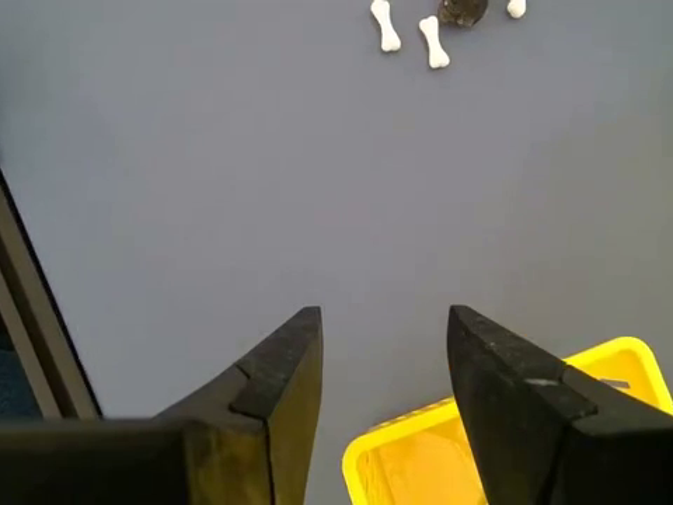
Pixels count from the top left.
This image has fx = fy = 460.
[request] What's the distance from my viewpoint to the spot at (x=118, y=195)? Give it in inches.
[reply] Maybe 8.0in.
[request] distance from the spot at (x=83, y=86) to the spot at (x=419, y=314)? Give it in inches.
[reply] It comes to 7.3in.
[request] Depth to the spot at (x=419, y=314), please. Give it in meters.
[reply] It's roughly 0.206m from the lens.
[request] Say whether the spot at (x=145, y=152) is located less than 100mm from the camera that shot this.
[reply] No
